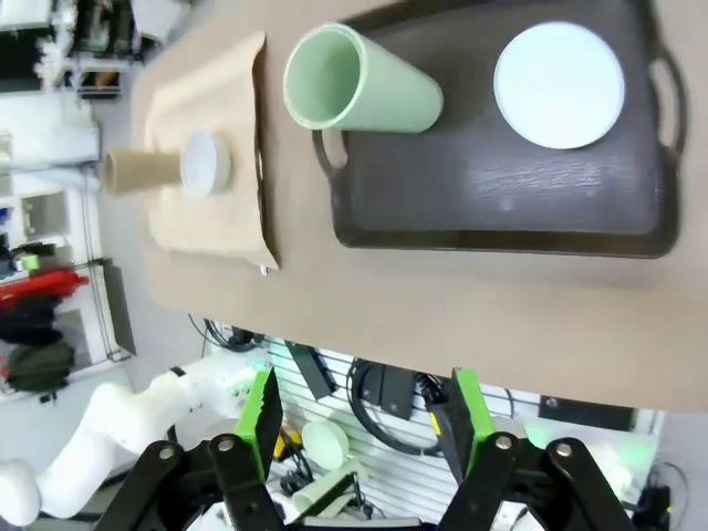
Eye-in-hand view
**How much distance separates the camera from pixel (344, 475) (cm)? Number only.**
76.0

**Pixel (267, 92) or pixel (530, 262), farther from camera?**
pixel (267, 92)

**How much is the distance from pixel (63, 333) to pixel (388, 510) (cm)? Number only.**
391.6

